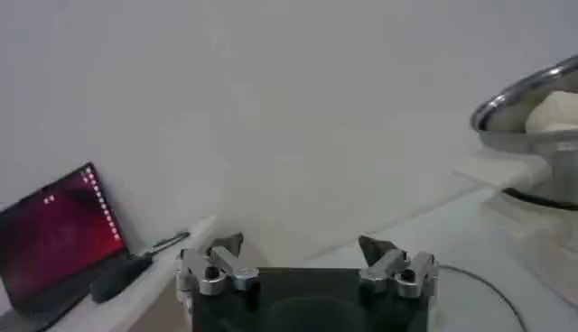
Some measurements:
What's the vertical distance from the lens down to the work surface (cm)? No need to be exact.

Approx. 35cm.

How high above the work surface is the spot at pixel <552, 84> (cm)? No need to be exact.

Approx. 20cm.

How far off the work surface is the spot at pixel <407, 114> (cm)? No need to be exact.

Approx. 21cm.

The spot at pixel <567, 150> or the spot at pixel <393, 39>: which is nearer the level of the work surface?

The spot at pixel <567, 150>.

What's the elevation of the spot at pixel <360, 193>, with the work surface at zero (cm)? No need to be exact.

Approx. 10cm.

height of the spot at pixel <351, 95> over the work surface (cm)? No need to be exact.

Approx. 30cm.

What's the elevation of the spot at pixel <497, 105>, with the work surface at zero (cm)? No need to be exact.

Approx. 21cm.

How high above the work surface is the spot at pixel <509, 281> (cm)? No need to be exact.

Approx. 0cm.

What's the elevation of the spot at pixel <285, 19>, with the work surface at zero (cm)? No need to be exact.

Approx. 50cm.

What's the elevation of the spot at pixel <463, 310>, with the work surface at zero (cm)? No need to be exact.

Approx. 0cm.

